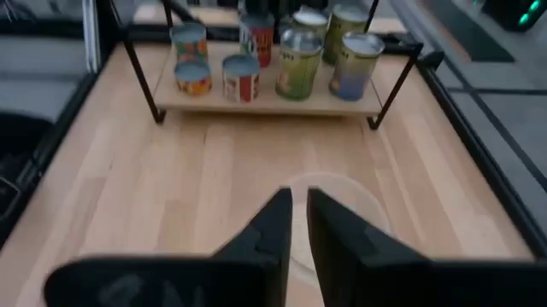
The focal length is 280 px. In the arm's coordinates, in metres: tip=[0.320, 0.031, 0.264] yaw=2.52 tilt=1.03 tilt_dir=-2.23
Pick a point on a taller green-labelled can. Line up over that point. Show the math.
Taller green-labelled can: pixel (301, 39)
Where the gripper would land: below the picture
Offset right in the picture ≈ 0.039 m
Offset up in the picture ≈ 0.359 m
Picture right, in the arm's axes = (cos(yaw), sin(yaw)) = (cos(2.52), sin(2.52)) = (-0.813, 0.582)
Picture up, in the arm's axes = (-sin(yaw), cos(yaw)) = (-0.582, -0.813)
Move = offset right × picture right + offset up × picture up = 0.039 × (-0.813, 0.582) + 0.359 × (-0.582, -0.813) = (-0.241, -0.269) m
Goal = tip + move = (0.320, 0.031) + (-0.241, -0.269) = (0.079, -0.238) m
Length of the move = √((-0.241)² + (-0.269)²) = 0.361 m
Lined up already (within 0.02 m)? 0.361 ≥ 0.02, so no
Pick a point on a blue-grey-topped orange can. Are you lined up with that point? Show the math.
Blue-grey-topped orange can: pixel (363, 46)
Where the gripper would land: below the picture
Offset right in the picture ≈ 0.141 m
Offset up in the picture ≈ 0.357 m
Picture right, in the arm's axes = (cos(yaw), sin(yaw)) = (cos(2.52), sin(2.52)) = (-0.813, 0.582)
Picture up, in the arm's axes = (-sin(yaw), cos(yaw)) = (-0.582, -0.813)
Move = offset right × picture right + offset up × picture up = 0.141 × (-0.813, 0.582) + 0.357 × (-0.582, -0.813) = (-0.322, -0.208) m
Goal = tip + move = (0.320, 0.031) + (-0.322, -0.208) = (-0.002, -0.177) m
Length of the move = √((-0.322)² + (-0.208)²) = 0.383 m
Lined up (within 0.02 m)? 0.383 ≥ 0.02, so no
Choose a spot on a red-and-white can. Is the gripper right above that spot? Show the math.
Red-and-white can: pixel (240, 64)
Where the gripper would land: below the picture
Offset right in the picture ≈ -0.056 m
Offset up in the picture ≈ 0.348 m
Picture right, in the arm's axes = (cos(yaw), sin(yaw)) = (cos(2.52), sin(2.52)) = (-0.813, 0.582)
Picture up, in the arm's axes = (-sin(yaw), cos(yaw)) = (-0.582, -0.813)
Move = offset right × picture right + offset up × picture up = -0.056 × (-0.813, 0.582) + 0.348 × (-0.582, -0.813) = (-0.157, -0.316) m
Goal = tip + move = (0.320, 0.031) + (-0.157, -0.316) = (0.163, -0.285) m
Length of the move = √((-0.157)² + (-0.316)²) = 0.353 m
Lined up (within 0.02 m)? 0.353 ≥ 0.02, so no
